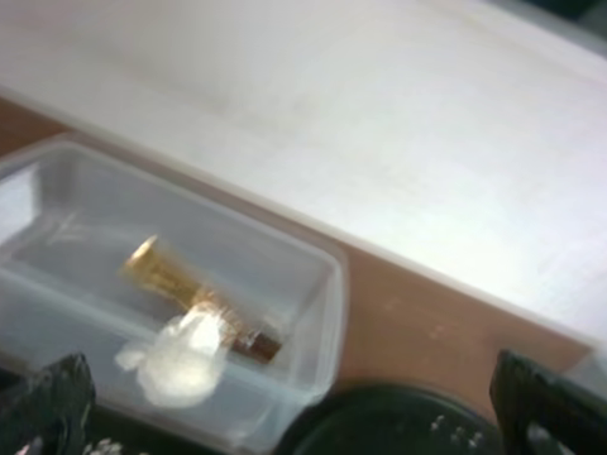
(1) Say the depth of the surface at x=195, y=410.
Solution: approx. 330 mm
(2) How much more distant than the surface at x=91, y=191 is the surface at x=135, y=104?
Solution: approx. 171 mm
(3) distance camera the surface at x=257, y=245
Solution: approx. 444 mm
(4) closest to cam between the surface at x=314, y=18 and the surface at x=191, y=435?
Solution: the surface at x=191, y=435
(5) How far is the surface at x=434, y=139 from where the picture was taken?
Solution: approx. 590 mm
